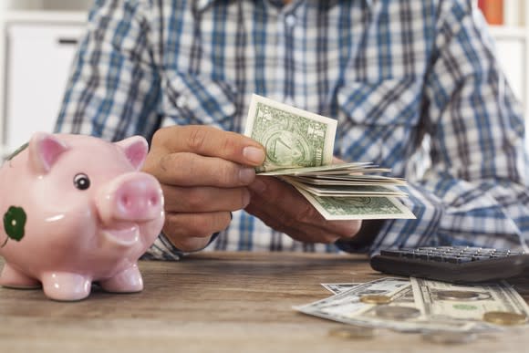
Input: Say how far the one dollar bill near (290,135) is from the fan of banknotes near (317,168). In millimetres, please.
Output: Roughly 71 mm in a straight line.
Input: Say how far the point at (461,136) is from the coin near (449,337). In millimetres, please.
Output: Roughly 537 mm in a straight line.
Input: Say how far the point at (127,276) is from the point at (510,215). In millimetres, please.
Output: Roughly 474 mm in a straight line.
